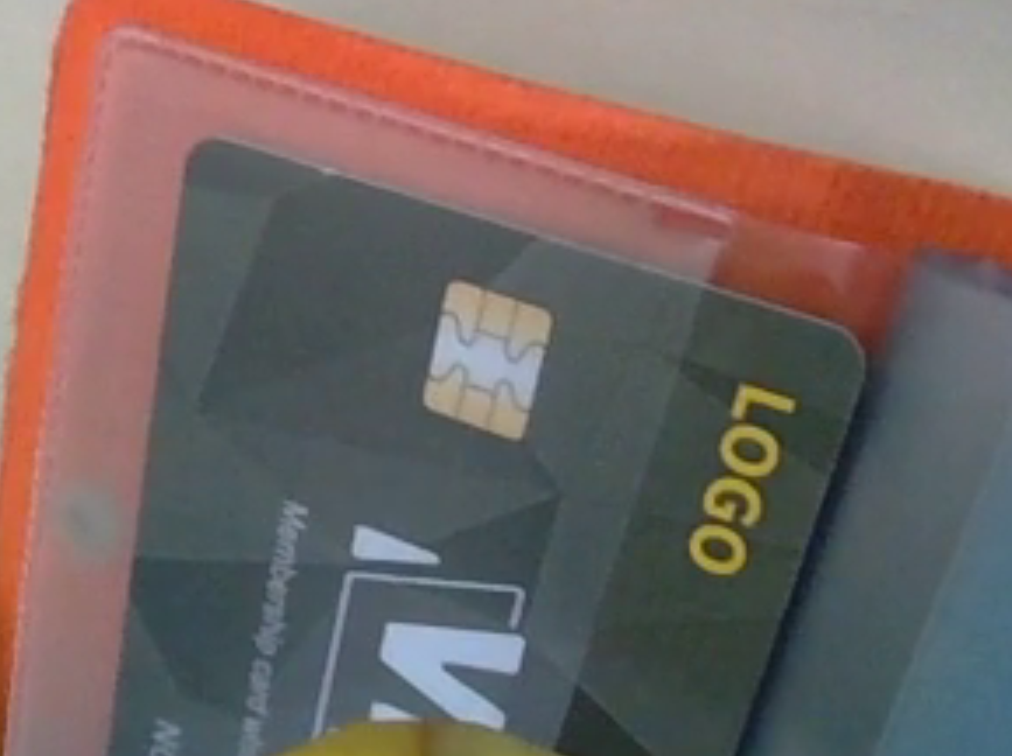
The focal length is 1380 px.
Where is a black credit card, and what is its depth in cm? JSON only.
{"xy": [491, 474], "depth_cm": 11.0}
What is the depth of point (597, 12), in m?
0.11
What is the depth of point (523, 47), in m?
0.12
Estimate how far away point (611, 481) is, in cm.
10.6
